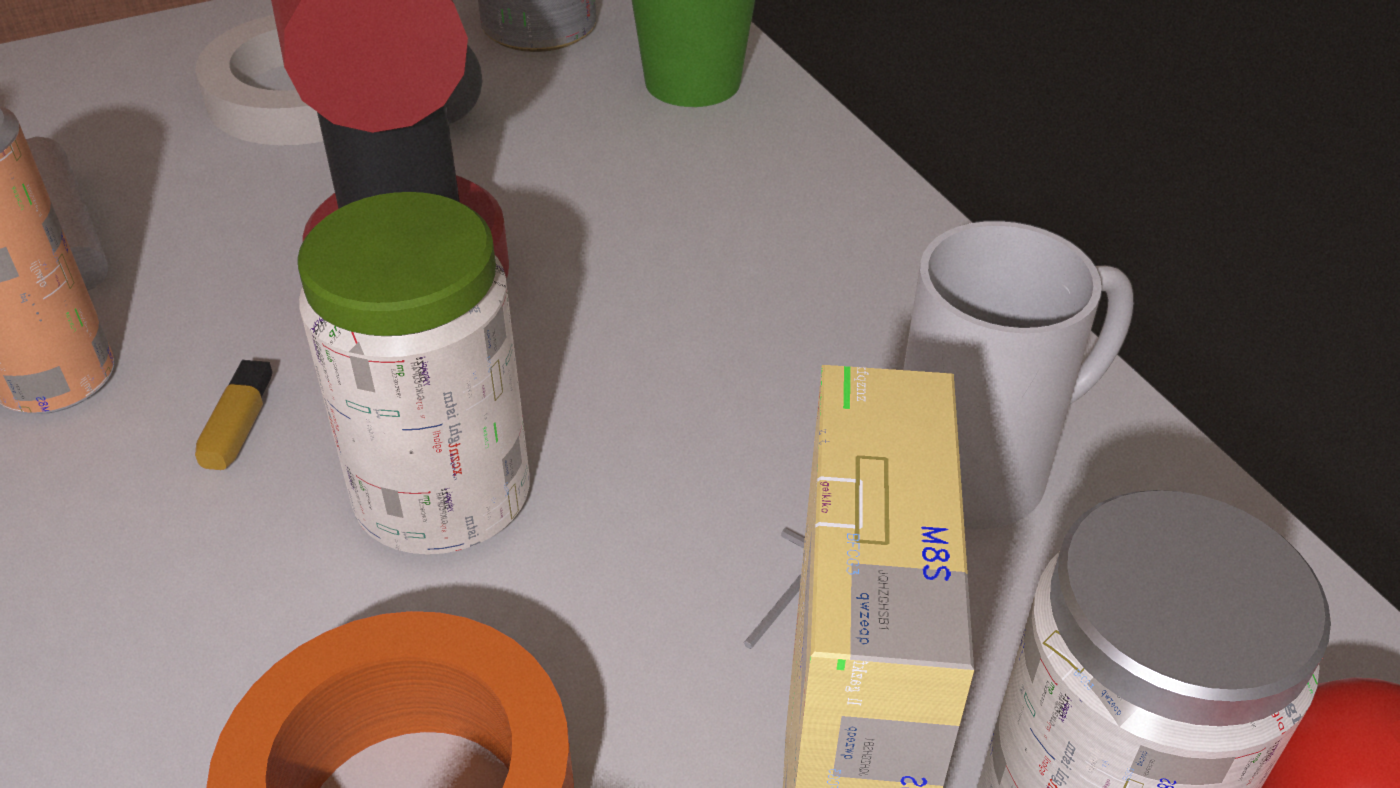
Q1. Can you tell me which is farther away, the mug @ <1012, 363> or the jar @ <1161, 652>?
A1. The mug, it's more distant.

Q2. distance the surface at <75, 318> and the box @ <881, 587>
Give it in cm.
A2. About 42.1 cm apart.

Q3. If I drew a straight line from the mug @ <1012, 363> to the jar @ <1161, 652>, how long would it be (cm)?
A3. My estimate is 17.2 cm.

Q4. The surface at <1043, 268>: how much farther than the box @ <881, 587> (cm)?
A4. The surface at <1043, 268> sits 22.6 cm further back.

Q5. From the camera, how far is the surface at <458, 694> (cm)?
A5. It's roughly 44.8 cm from the lens.

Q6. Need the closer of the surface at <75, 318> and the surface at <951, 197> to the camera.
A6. The surface at <75, 318>, it seems.

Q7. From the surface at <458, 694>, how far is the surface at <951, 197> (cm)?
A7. I get 200.9 cm.

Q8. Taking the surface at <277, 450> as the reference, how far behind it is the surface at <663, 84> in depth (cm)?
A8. 19.9 cm farther.

